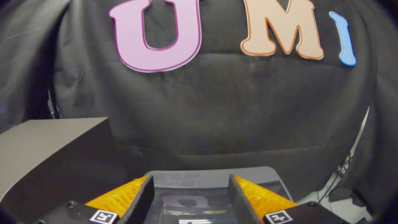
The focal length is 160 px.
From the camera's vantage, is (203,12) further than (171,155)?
No

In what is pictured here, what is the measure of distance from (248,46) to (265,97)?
0.119 meters

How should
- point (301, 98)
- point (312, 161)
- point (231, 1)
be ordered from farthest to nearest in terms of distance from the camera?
point (312, 161)
point (301, 98)
point (231, 1)

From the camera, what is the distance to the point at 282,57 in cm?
26.3

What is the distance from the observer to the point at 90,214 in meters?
0.054

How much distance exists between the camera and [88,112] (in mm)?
318

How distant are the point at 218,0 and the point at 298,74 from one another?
0.232 meters

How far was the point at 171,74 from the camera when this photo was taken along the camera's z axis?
11.29 inches

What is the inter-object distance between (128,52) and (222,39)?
0.185 m

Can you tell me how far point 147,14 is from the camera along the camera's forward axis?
0.241 meters

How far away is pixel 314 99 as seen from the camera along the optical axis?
291 mm

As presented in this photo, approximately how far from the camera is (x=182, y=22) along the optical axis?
0.805 feet

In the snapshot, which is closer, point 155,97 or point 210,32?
point 210,32

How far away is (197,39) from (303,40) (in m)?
0.222

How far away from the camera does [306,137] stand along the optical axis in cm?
32.6

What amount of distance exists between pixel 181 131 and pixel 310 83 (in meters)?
0.312

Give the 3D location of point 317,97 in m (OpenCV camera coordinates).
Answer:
(0.275, -0.041, 0.290)

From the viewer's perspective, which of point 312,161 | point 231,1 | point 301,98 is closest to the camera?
point 231,1

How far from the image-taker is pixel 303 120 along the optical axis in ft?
1.016

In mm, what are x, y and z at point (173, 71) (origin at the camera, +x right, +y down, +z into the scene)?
(-48, -89, 284)

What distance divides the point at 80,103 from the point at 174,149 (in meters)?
0.268

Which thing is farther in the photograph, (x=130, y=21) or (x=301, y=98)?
(x=301, y=98)

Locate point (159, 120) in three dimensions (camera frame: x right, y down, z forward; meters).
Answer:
(-0.081, 0.020, 0.317)
